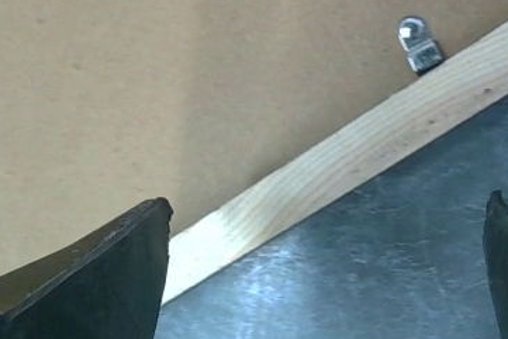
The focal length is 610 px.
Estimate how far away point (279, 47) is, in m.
0.177
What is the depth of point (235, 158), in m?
0.182
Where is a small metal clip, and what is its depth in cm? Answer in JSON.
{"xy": [424, 55], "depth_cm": 16.3}
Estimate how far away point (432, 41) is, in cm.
16.3
